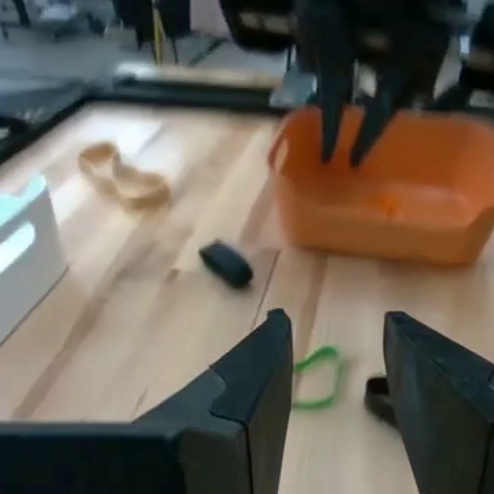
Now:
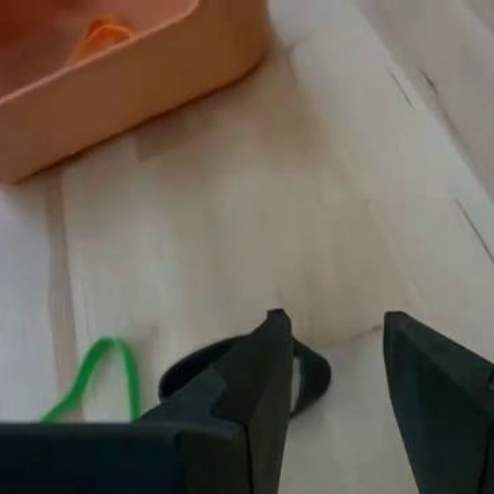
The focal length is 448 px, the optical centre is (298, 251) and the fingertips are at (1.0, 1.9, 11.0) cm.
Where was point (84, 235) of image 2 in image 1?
[332, 295]
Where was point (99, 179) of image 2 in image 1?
[351, 272]
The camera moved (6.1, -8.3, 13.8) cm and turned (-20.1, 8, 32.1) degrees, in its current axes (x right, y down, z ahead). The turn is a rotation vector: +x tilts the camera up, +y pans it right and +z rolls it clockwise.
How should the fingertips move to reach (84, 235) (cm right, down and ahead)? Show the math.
Same point in image 1: (332, 295)
Lens distortion: small
With the camera's turn undone = (332, 295) rotated by (20.1, -8, -32.1) degrees = (246, 135)
Parallax in x = 246 - 84 = 162 px
Pixels from centre = 246 - 298 = -52 px
Depth = (focal length * move right - pixels from centre * move ahead) / parallax = (448 * 6.1 - (-52) * 13.8) / 162 = (2732.8 - (-717.6)) / 162 = 3450.4 / 162 = 21.3 cm
Right of the camera = (x - centre x) * depth / focal length = (84 - 298) * 21.3 / 448 = -10.2 cm
Down from the camera = (y - centre y) * depth / focal length = (235 - 251) * 21.3 / 448 = -0.8 cm
Offset = (right, down, depth) - fingertips = (-10.2, -0.8, 21.3) - (1.0, 1.9, 11.0) = (-11.2, -2.7, 10.3) cm
Between the fingers? no
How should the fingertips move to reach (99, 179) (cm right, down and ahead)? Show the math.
Same point in image 1: (351, 272)
Lens distortion: small
With the camera's turn undone = (351, 272) rotated by (20.1, -8, -32.1) degrees = (250, 103)
Parallax in x = 250 - 99 = 151 px
Pixels from centre = 250 - 298 = -48 px
Depth = (focal length * move right - pixels from centre * move ahead) / parallax = (448 * 6.1 - (-48) * 13.8) / 151 = (2732.8 - (-662.4)) / 151 = 3395.2 / 151 = 22.5 cm
Right of the camera = (x - centre x) * depth / focal length = (99 - 298) * 22.5 / 448 = -10.0 cm
Down from the camera = (y - centre y) * depth / focal length = (179 - 251) * 22.5 / 448 = -3.6 cm
Offset = (right, down, depth) - fingertips = (-10.0, -3.6, 22.5) - (1.0, 1.9, 11.0) = (-11.0, -5.5, 11.5) cm
Between the fingers? no
